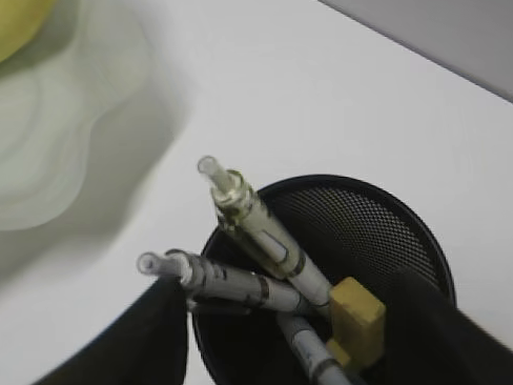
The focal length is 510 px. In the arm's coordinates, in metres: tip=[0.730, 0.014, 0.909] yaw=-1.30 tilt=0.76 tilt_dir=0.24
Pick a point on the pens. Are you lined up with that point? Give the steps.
Pens: pixel (260, 234)
Spot straight below the gripper: (280, 335)
Offset right in the image: about -0.007 m
Offset up in the image: about 0.027 m
Image right, in the arm's axes = (cos(yaw), sin(yaw)) = (cos(-1.30), sin(-1.30)) = (0.267, -0.964)
Image up, in the arm's axes = (-sin(yaw), cos(yaw)) = (0.964, 0.267)
Move = offset right * image right + offset up * image up = -0.007 * (0.267, -0.964) + 0.027 * (0.964, 0.267) = (0.024, 0.014) m
New position = tip + move = (0.730, 0.014) + (0.024, 0.014) = (0.754, 0.028) m
Distance to move = sqrt(0.024^2 + 0.014^2) = 0.028 m
Lined up (within 0.02 m)? 0.028 >= 0.02, so no
